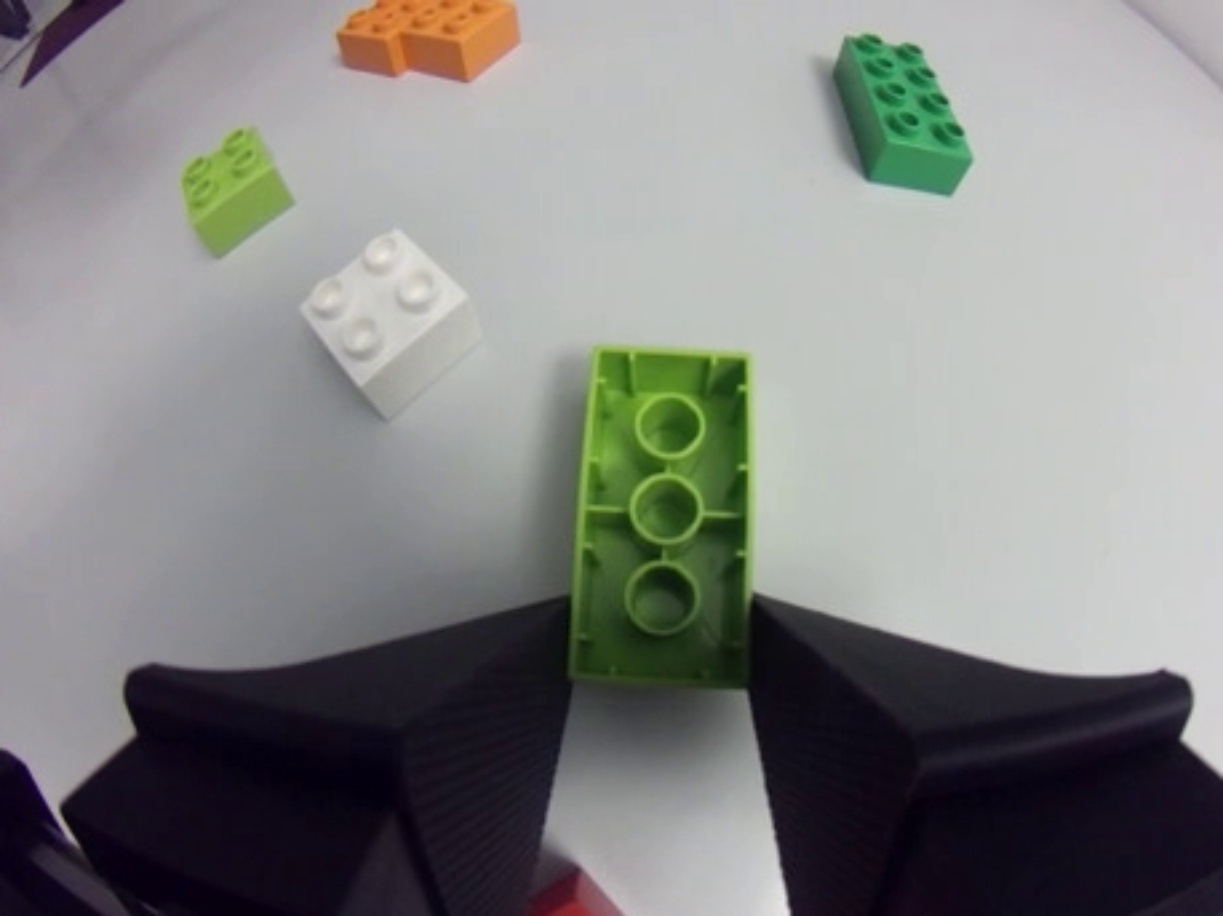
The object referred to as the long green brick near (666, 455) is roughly 6.3 centimeters long.
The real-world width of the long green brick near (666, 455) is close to 3.1 centimeters.
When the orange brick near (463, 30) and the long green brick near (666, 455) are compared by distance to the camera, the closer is the long green brick.
